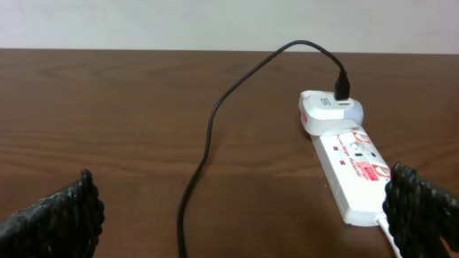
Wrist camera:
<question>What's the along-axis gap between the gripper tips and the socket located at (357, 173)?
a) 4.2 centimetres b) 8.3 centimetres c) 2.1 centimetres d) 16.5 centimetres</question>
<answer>d</answer>
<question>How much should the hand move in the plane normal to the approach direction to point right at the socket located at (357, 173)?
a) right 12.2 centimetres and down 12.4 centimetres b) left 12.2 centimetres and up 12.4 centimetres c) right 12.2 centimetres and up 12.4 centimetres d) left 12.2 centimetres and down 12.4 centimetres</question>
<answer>a</answer>
